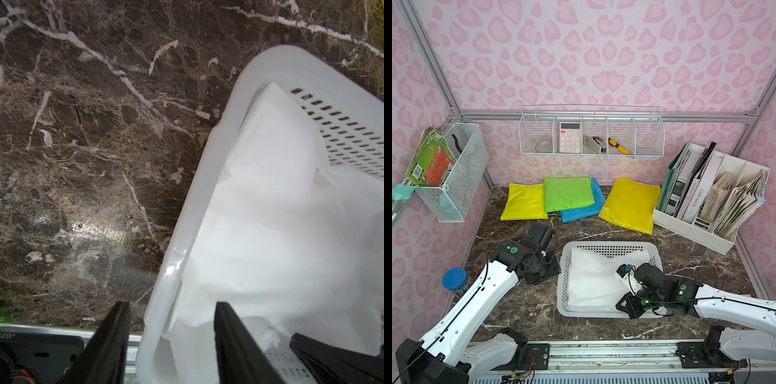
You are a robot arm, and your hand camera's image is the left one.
[INFO] left/right shift for the raincoat at [287, 240] (mm; count left as positive): -142
[INFO] the raincoat at [287, 240] range from camera (mm): 267
